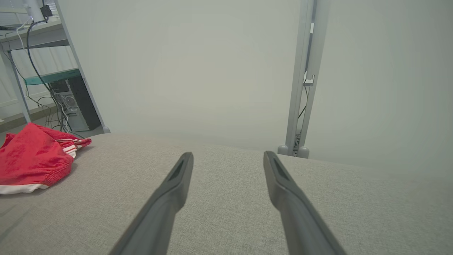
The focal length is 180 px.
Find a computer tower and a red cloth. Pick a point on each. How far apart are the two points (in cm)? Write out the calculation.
Computer tower: at (68, 88), depth ≈ 136.8 cm
Red cloth: at (38, 149), depth ≈ 35.4 cm
Difference in the image plane ≈ 97.7 cm
Depth difference = 136.8 - 35.4 = 101.4 cm
Straight-line distance = sqrt(difference in the image plane^2 + depth difference^2) = sqrt(97.7^2 + 101.4^2) = 140.8 cm
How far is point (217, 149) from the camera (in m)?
0.446
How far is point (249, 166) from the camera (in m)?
0.367
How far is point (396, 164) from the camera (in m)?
0.571
